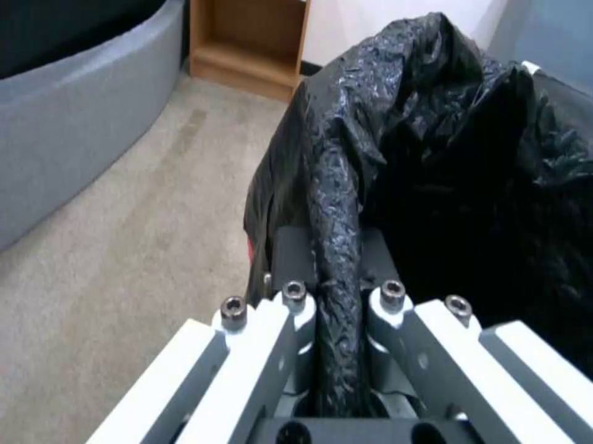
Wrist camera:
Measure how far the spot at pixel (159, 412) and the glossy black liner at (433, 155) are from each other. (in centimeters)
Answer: Approx. 16.4 cm
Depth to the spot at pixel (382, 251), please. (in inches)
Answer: Approx. 4.6 in
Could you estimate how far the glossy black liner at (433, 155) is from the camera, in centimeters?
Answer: Approx. 17.2 cm
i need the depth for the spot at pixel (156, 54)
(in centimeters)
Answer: Approx. 79.7 cm
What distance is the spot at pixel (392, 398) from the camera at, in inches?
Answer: Approx. 3.7 in
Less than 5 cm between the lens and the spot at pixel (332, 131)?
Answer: No
